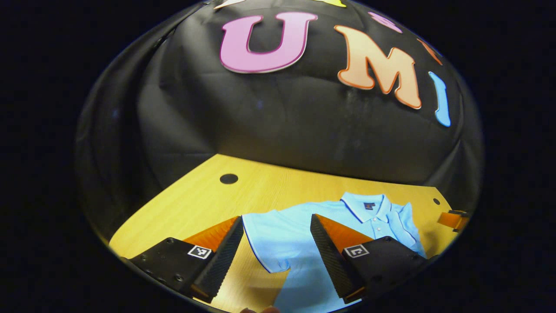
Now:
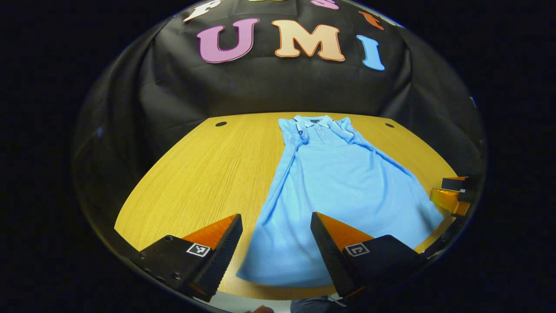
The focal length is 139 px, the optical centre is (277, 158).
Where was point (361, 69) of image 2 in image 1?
[432, 124]
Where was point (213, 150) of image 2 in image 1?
hidden
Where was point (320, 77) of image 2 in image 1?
[388, 130]
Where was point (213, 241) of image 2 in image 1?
on the gripper
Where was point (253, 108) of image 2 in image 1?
[281, 157]
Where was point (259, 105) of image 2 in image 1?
[292, 155]
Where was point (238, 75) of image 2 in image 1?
[270, 100]
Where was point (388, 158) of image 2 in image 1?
out of view
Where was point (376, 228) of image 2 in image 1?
out of view
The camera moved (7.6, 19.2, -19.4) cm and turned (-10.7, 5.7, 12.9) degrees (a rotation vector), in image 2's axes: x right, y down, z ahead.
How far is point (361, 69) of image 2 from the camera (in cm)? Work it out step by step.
Same point in image 1: (432, 124)
Lens distortion: too large to triangulate
Depth ≈ 45.6 cm
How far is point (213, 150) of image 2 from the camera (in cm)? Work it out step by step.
Same point in image 1: hidden, so can't triangulate
Depth ≈ 37.3 cm
